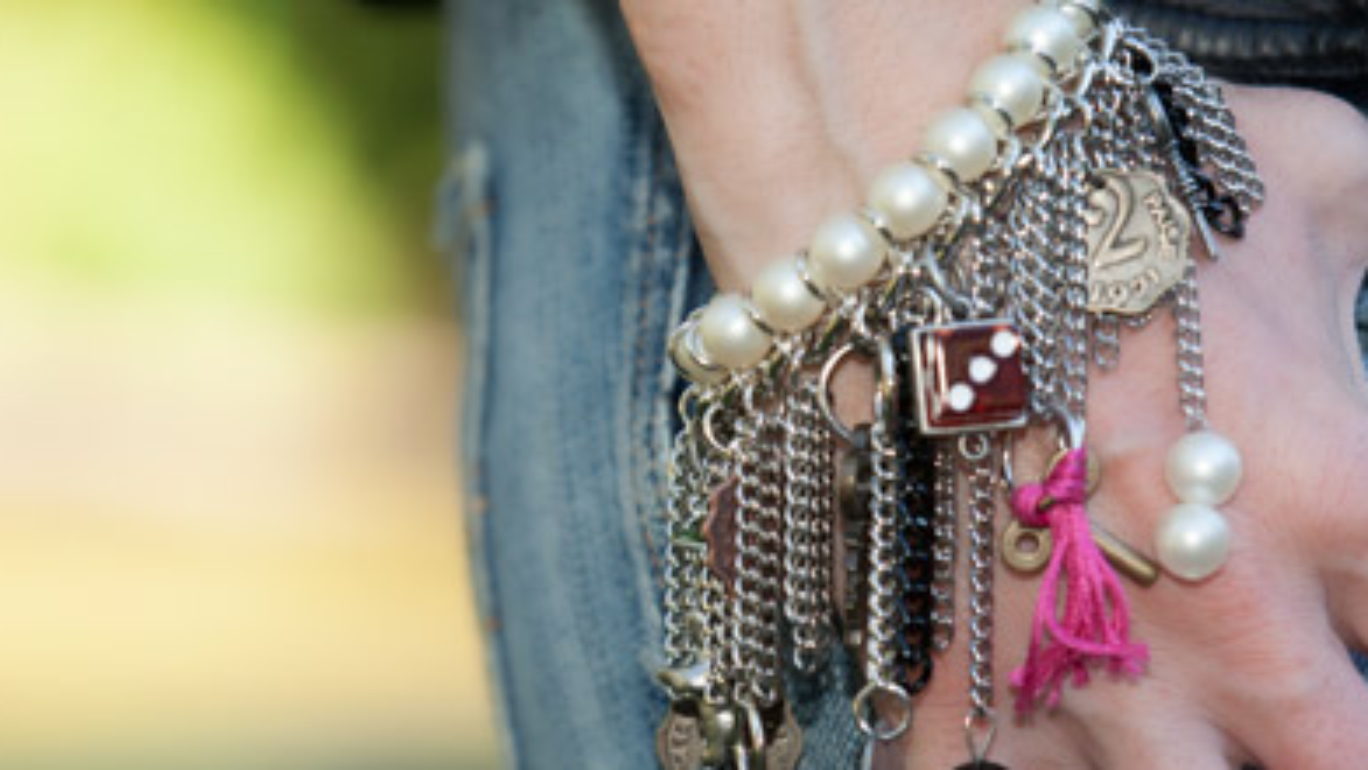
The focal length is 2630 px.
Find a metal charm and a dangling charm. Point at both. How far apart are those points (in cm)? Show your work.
Metal charm: at (1131, 239), depth ~ 37.1 cm
Dangling charm: at (1072, 589), depth ~ 36.1 cm
Gap across the image ~ 5.0 cm
Depth gap = 37.1 - 36.1 = 1.0 cm
Total distance = sqrt(gap across the image**2 + depth gap**2) = sqrt(5.0**2 + 1.0**2) = 5.1 cm
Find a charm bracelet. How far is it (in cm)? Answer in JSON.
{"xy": [939, 425], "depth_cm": 36.3}
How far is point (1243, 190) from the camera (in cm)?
37.3
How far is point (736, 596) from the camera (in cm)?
38.3
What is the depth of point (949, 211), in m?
0.369
